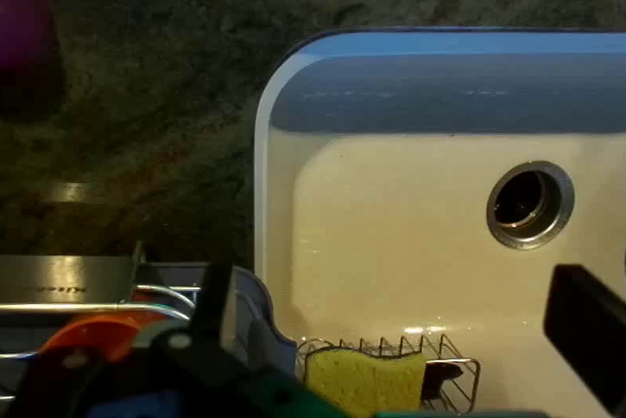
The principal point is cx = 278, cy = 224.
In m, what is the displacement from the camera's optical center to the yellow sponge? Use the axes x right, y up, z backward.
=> (0.091, -0.159, -0.572)
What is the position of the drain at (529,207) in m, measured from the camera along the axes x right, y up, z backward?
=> (0.311, 0.020, -0.722)
